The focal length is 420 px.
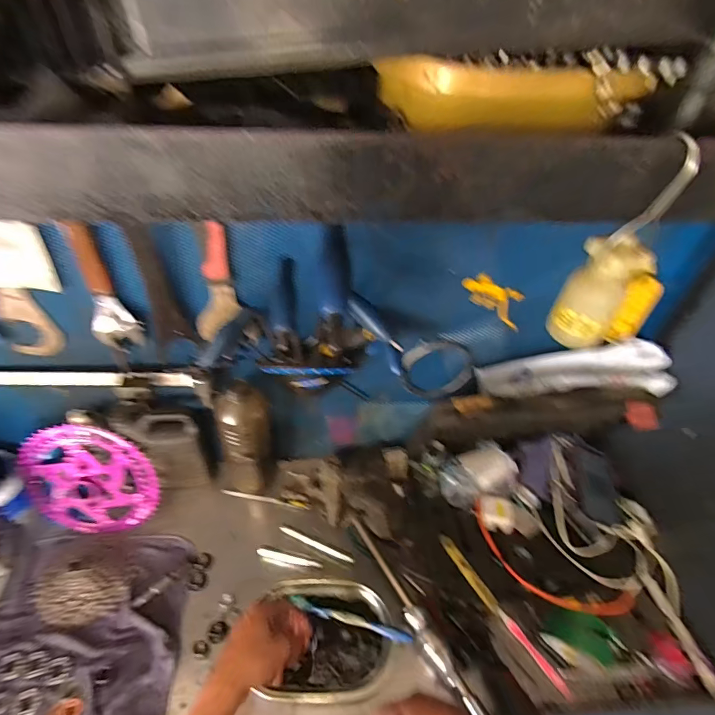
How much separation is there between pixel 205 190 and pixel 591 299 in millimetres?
270

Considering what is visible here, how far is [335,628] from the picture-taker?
0.589 m

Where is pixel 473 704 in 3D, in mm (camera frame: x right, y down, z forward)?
(150, 447, 510)

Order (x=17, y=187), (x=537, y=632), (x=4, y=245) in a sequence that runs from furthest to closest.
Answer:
(x=537, y=632) > (x=4, y=245) > (x=17, y=187)

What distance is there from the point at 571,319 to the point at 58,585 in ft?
2.476

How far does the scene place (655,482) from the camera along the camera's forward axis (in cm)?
64.8

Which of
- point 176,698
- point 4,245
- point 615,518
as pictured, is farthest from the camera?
point 615,518

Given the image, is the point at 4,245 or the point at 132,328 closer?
the point at 4,245

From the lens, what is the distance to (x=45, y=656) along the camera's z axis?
540mm

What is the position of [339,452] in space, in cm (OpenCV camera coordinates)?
(-3.7, 19.2, 82.0)

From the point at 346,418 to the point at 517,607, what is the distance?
40.8cm

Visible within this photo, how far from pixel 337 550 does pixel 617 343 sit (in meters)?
0.553

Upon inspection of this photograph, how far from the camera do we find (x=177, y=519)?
71.7cm

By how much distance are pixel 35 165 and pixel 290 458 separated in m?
0.677

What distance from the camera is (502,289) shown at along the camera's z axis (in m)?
0.606

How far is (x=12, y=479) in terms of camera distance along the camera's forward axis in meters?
0.642

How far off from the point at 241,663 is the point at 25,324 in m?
0.497

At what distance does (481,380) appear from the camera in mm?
685

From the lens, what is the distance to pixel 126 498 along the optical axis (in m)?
0.652

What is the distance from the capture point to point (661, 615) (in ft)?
2.023

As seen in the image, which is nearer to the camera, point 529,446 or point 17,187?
point 17,187

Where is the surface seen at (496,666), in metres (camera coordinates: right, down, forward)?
(0.191, 0.427, 0.552)
